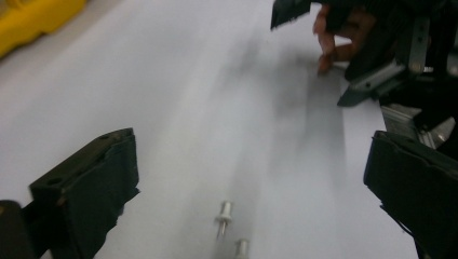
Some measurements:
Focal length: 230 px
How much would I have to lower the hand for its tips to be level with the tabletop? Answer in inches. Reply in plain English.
The tips are 2.5 inches up.

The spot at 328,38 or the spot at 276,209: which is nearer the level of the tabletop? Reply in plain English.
The spot at 276,209 is lower.

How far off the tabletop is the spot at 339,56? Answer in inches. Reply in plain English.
Its height is 0.9 inches.

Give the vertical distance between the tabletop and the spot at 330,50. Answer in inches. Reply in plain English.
Its height is 1.3 inches.

